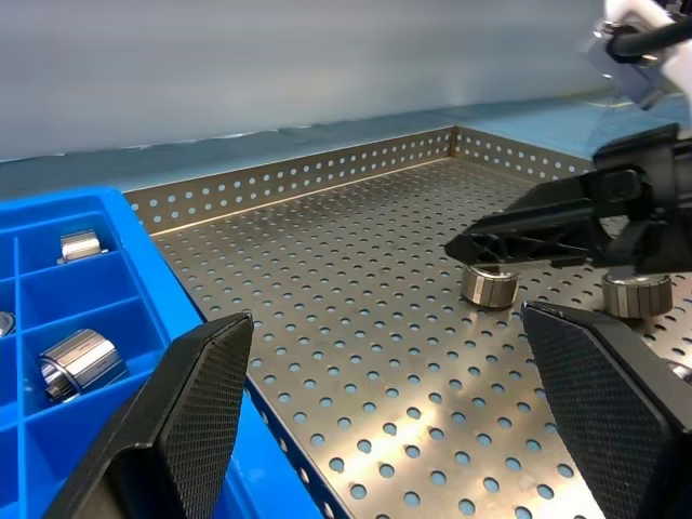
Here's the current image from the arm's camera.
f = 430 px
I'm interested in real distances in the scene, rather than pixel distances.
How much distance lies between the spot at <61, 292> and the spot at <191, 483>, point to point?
21.6 cm
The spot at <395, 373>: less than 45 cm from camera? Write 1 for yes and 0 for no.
1
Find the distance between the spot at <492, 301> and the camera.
27.1 cm
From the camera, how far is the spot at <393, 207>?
40.1 cm
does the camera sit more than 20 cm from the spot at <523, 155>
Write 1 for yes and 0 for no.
1
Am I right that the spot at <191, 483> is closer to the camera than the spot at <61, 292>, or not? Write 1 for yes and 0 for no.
1
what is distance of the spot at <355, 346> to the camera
23.9 cm
